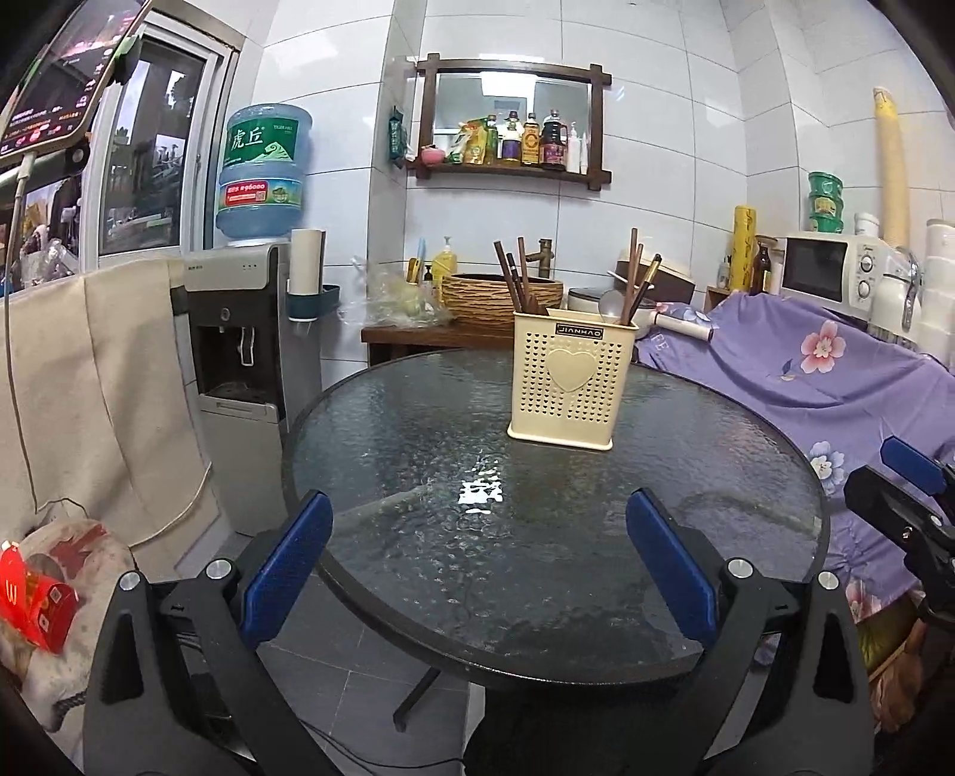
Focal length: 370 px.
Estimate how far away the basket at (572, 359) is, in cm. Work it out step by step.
Real size ≈ 13.0 cm
Edges: (513, 370), (623, 385)
Apparent size = sqrt((623 - 513)^2 + (385 - 370)^2) = 111 px
Depth = focal length * real size / apparent size = 370 * 13.0 / 111 = 43.3 cm
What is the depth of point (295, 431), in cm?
43.3
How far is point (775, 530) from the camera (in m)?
0.27
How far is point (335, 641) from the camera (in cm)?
75.5
